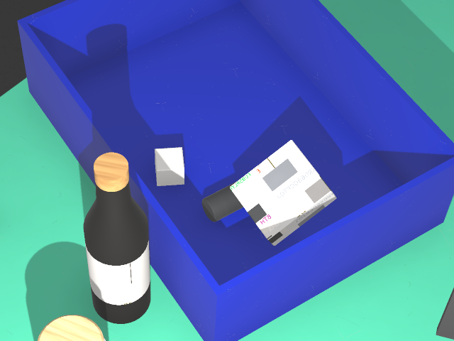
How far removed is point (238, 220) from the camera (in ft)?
3.887

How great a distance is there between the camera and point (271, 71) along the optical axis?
4.303 feet

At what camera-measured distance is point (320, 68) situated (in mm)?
1272

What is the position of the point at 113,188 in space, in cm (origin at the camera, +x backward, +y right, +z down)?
(-94.1, -9.7, 1.6)

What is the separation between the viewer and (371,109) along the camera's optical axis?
1.210m

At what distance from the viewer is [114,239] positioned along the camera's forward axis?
98.9cm

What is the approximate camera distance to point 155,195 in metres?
1.200

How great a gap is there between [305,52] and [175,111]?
169 mm

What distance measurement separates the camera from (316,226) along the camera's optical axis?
1184 millimetres

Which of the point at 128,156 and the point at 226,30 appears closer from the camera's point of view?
the point at 128,156

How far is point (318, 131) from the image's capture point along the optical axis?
1.261m

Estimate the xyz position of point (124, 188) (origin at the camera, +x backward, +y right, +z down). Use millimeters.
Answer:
(-951, -89, 16)

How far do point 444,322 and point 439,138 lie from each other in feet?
0.674

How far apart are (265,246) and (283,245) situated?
0.019 metres

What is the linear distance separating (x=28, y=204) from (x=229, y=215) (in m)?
0.220

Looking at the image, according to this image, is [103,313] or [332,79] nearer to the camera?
[103,313]

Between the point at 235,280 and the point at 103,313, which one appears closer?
the point at 235,280
